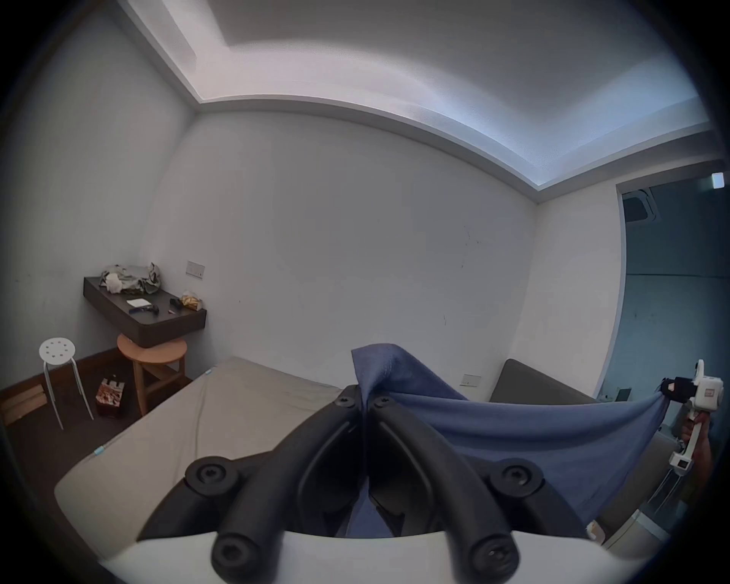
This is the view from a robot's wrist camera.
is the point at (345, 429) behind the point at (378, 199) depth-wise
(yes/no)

no

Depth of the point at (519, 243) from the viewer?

~1.42 meters

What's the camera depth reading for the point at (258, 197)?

~1.26 meters

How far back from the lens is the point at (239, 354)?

~1.31 meters

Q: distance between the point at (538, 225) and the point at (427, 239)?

~1.11 meters

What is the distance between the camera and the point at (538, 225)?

~1.41 meters

